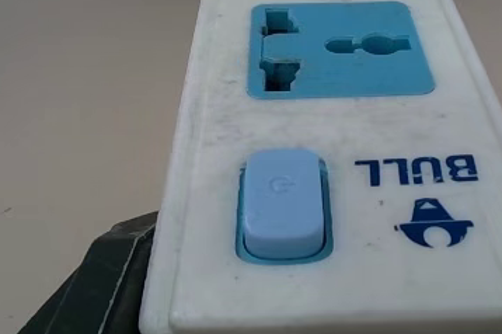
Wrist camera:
The breadth of the blue switch is about 10 mm.
The power strip sits 69 mm from the camera.
